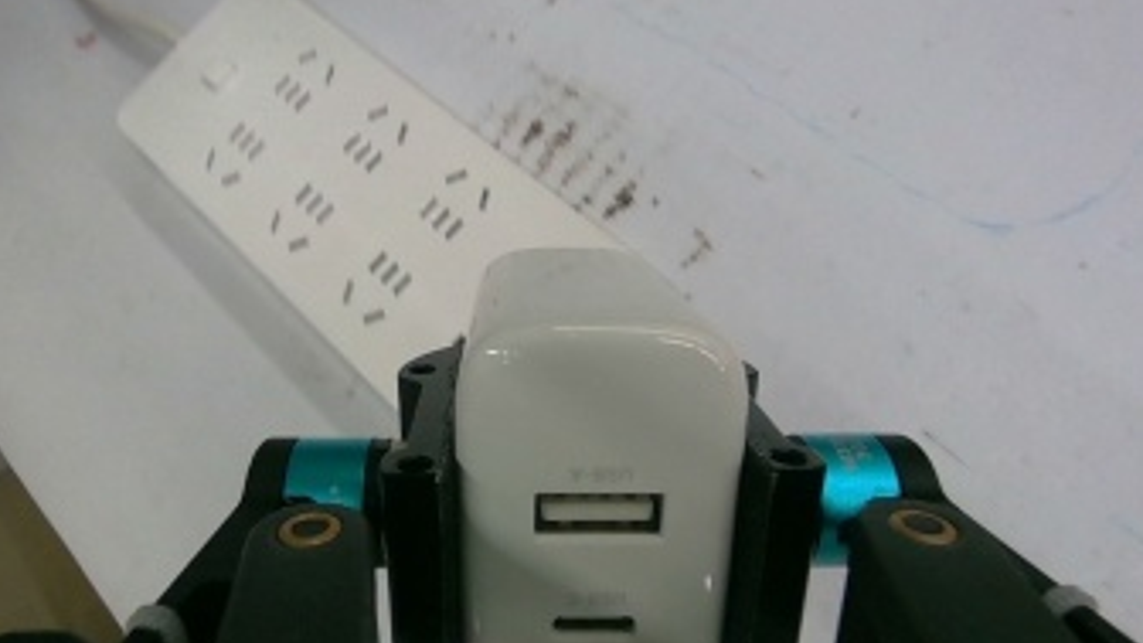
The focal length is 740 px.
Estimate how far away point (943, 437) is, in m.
0.22
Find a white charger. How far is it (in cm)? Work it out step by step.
Pixel: (600, 413)
Edges: (464, 495), (733, 495)
Apparent span = 733 - 464 = 269 px
True span ≈ 2.9 cm
Depth = focal length × true span / apparent span = 740 × 2.9 / 269 = 8.0 cm
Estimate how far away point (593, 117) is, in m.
0.28
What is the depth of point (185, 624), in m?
0.07
